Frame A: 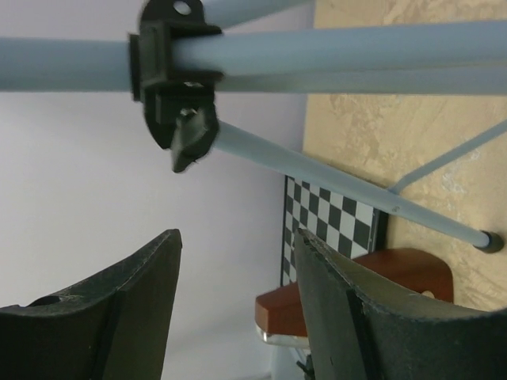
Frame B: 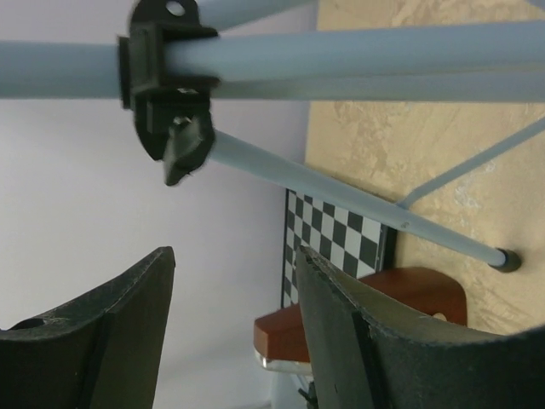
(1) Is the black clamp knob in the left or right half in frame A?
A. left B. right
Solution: A
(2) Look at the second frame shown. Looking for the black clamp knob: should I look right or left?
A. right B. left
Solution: B
